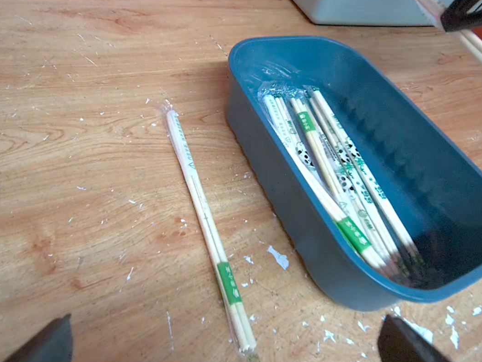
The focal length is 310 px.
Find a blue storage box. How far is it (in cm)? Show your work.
Position in the image: (451, 207)
Endpoints: (296, 36), (442, 299)
Apparent size = √((442 - 296)² + (299 - 36)²) = 301 px
Real size ≈ 25.0 cm
Distance from the camera = focal length · real size / apparent size = 310 · 25.0 / 301 = 25.7 cm
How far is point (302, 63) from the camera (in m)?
0.342
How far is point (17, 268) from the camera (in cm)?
19.5
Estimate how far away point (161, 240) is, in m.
0.226
